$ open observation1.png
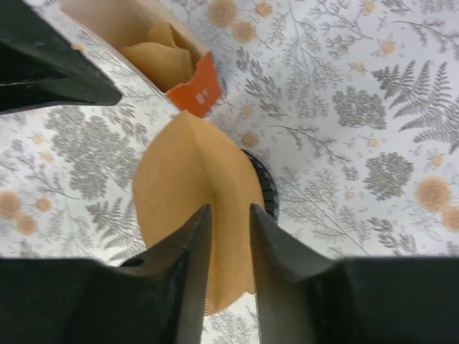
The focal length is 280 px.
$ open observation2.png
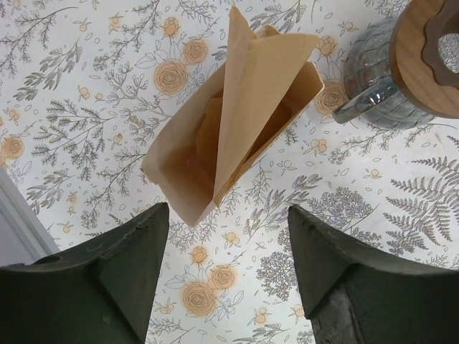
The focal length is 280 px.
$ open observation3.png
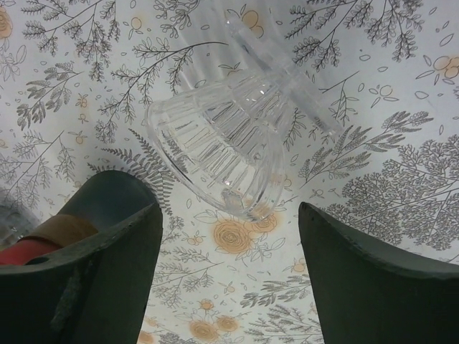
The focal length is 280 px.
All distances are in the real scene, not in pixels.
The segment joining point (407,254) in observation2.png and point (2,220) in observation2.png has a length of 52.2 cm.
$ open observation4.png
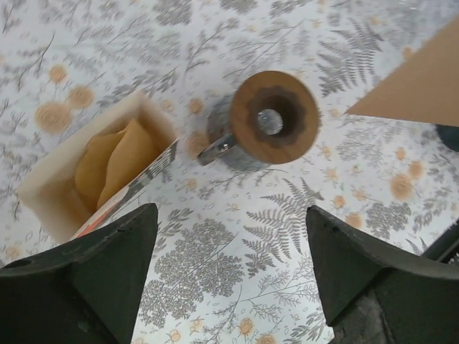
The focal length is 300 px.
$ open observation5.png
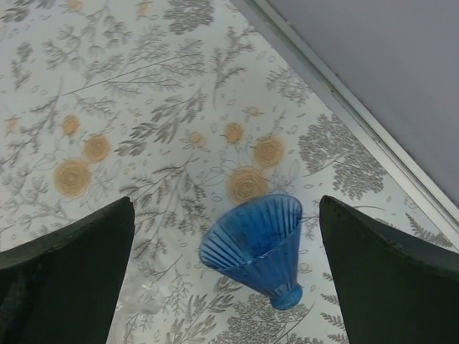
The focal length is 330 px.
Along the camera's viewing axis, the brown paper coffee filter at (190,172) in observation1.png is 17.1 cm out.
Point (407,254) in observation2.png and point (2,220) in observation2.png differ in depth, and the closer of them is point (407,254) in observation2.png.
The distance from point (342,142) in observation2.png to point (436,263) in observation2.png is 16.8 cm.
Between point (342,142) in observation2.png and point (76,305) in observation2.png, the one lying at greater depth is point (342,142) in observation2.png.
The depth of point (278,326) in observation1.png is 6.7 cm.
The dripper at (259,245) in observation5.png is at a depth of 29.3 cm.
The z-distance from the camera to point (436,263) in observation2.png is 30.4 cm.
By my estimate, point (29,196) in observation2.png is 35.4 cm from the camera.
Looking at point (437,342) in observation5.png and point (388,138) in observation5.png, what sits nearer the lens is point (437,342) in observation5.png.
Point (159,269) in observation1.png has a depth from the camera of 6.6 cm.
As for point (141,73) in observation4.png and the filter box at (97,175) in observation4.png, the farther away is point (141,73) in observation4.png.
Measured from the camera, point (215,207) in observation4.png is 39.7 cm away.
